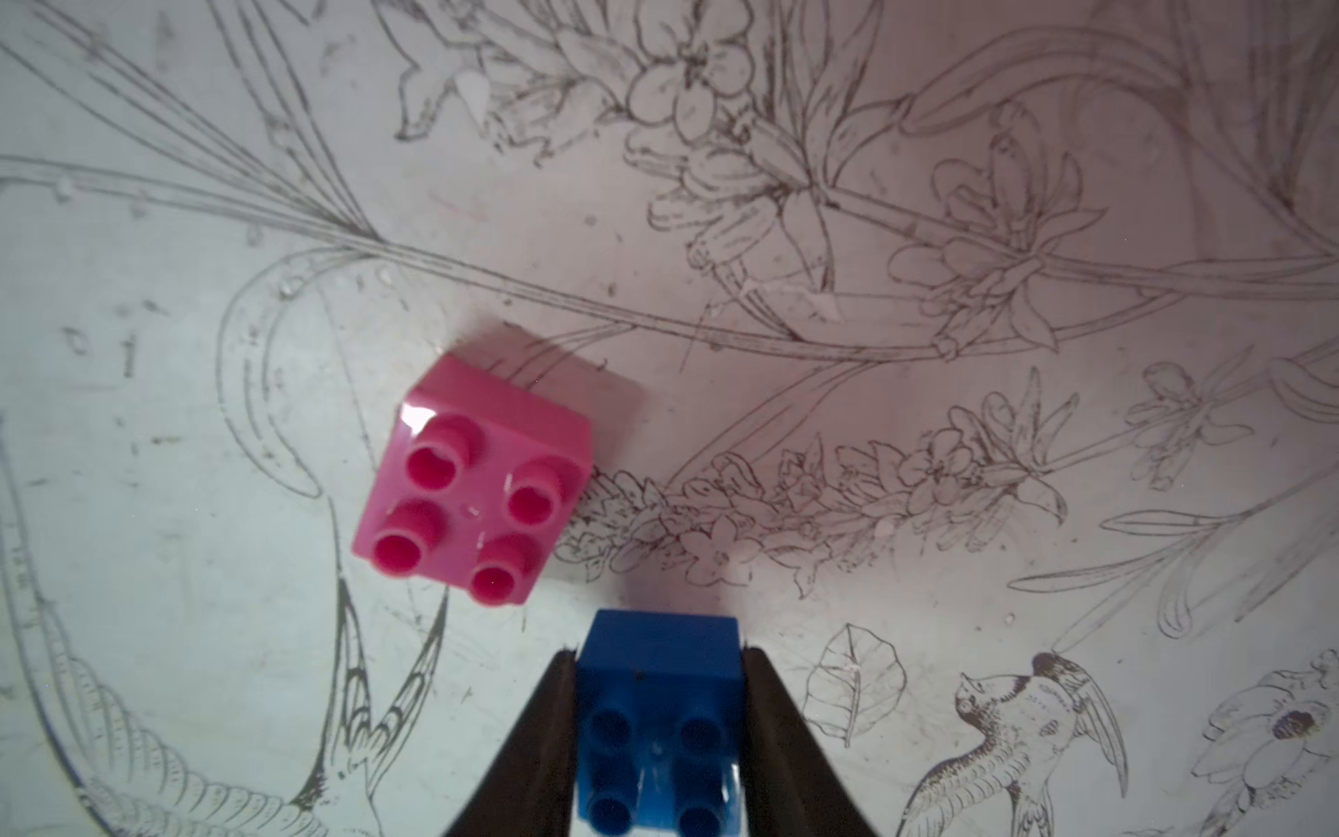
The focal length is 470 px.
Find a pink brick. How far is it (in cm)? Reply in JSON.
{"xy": [485, 463], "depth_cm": 7.9}
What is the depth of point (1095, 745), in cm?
17.5
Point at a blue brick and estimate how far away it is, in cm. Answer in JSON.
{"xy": [657, 664], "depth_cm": 8.4}
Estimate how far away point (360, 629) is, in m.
0.110
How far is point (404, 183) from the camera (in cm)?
7.9
